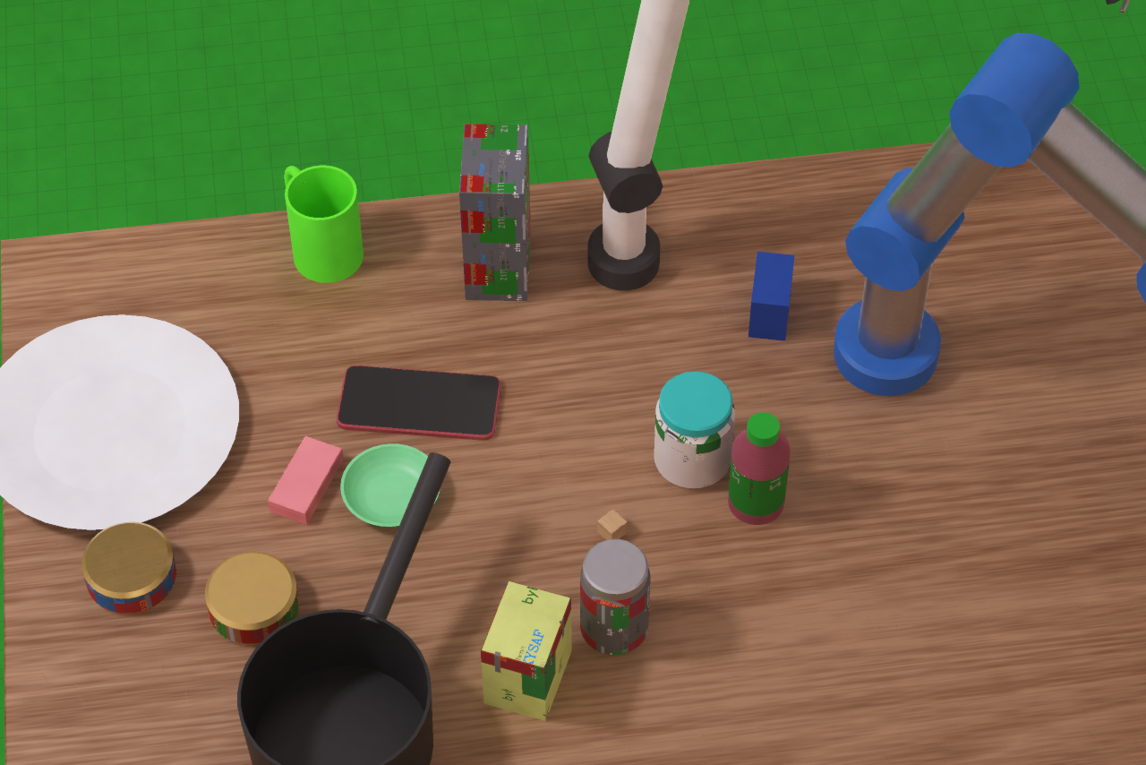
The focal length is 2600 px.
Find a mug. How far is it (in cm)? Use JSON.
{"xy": [323, 222], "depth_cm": 259.3}
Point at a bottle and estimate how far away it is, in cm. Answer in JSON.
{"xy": [758, 471], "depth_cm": 242.2}
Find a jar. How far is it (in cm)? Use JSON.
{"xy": [694, 430], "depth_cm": 243.9}
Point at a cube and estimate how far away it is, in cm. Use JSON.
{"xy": [611, 526], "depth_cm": 246.8}
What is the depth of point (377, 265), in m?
2.68
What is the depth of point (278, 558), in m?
2.44
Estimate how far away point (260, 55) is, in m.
3.70
